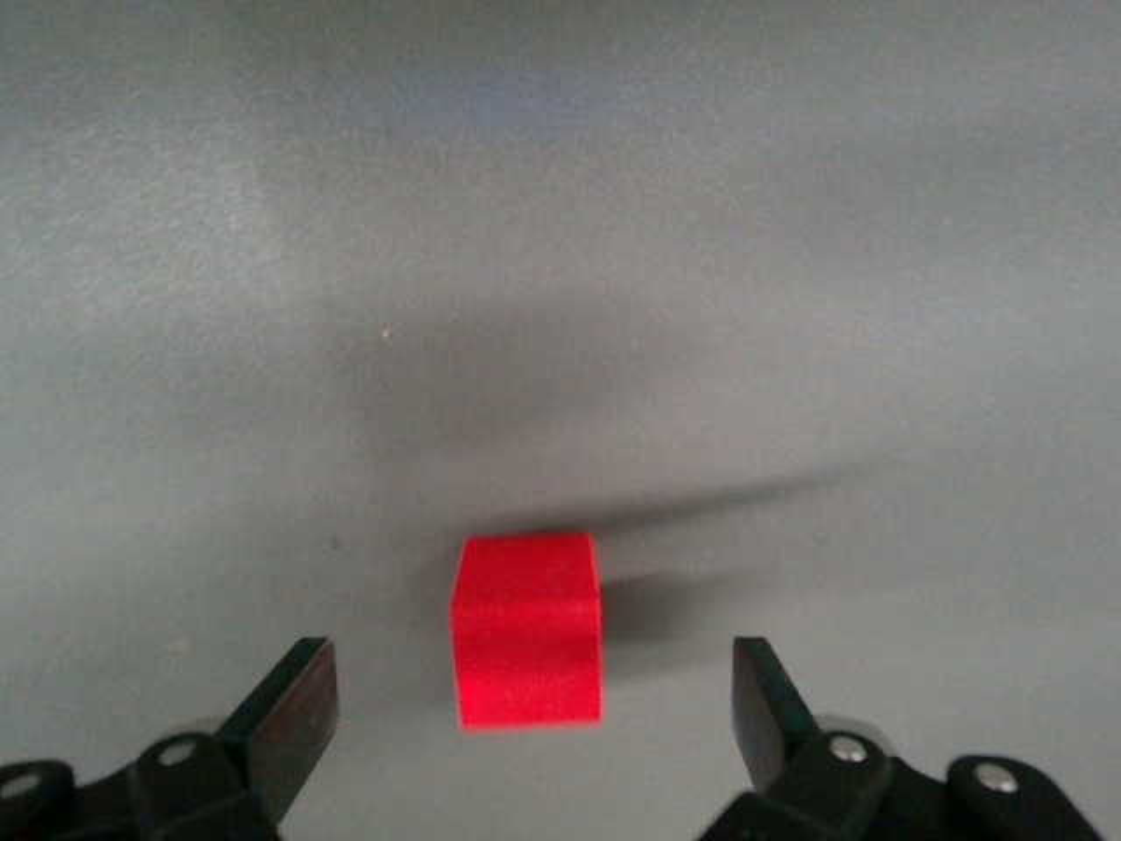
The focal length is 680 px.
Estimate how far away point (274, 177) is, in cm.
15.5
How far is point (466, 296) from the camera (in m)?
0.165
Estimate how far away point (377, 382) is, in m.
0.171
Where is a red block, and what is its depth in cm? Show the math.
Location: (522, 614)
Edges: (522, 537), (529, 726)
Size in the image = √((529 − 522)² + (726 − 537)²) = 189 px
Actual size ≈ 4.6 cm
Distance from the camera = focal length × actual size ÷ size in the image = 680 × 4.6 ÷ 189 = 16.6 cm
